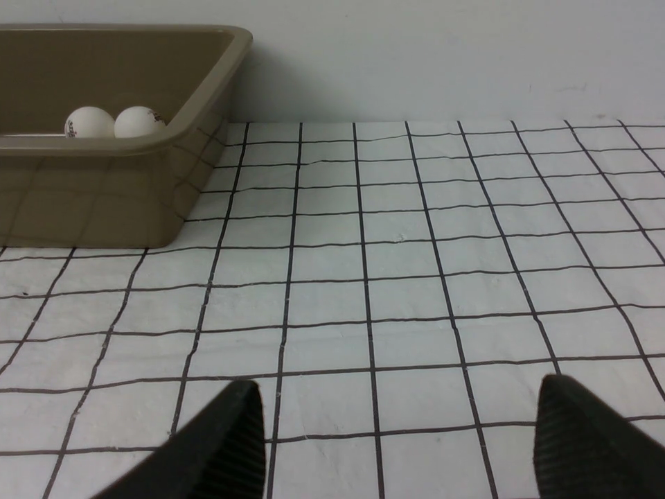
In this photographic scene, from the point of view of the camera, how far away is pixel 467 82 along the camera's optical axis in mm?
562

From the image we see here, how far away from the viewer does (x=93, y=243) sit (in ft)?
1.422

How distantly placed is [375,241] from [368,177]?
9.3 cm

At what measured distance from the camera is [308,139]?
1.850ft

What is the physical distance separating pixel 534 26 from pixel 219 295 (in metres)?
0.354

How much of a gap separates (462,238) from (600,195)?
12.3 centimetres

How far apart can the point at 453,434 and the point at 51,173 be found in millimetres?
274

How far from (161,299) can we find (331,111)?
0.902 ft

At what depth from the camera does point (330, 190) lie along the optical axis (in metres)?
0.488

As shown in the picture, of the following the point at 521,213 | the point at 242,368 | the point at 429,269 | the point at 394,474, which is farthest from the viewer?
the point at 521,213

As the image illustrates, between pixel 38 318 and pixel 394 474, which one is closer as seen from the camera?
pixel 394 474

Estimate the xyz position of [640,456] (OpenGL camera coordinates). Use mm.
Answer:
(42, -28, -82)

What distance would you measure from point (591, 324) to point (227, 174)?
0.303m

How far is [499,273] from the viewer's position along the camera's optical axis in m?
0.391

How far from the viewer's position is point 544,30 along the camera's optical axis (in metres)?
0.530

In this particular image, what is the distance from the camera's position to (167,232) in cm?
42.7

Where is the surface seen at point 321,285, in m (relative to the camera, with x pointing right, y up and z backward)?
(-0.007, -0.022, -0.391)

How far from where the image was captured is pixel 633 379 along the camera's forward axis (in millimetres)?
314

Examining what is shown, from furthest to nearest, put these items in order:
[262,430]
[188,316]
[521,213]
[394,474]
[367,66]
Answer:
[367,66]
[521,213]
[188,316]
[394,474]
[262,430]

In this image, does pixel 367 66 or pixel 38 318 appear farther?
pixel 367 66

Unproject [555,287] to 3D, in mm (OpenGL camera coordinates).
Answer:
(137, -23, -376)

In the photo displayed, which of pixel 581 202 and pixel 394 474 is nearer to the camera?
pixel 394 474

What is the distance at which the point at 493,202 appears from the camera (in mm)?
461
